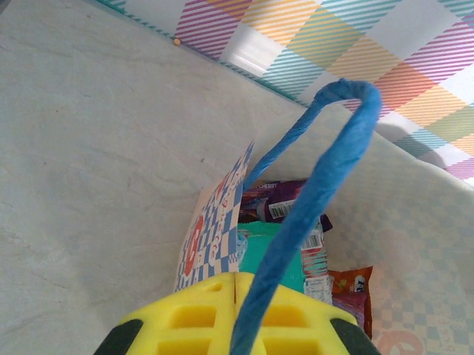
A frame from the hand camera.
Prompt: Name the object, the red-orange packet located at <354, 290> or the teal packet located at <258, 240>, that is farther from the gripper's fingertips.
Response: the red-orange packet

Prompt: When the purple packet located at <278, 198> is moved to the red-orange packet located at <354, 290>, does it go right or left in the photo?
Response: right

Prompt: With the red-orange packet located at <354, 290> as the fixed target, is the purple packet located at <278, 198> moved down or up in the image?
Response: down

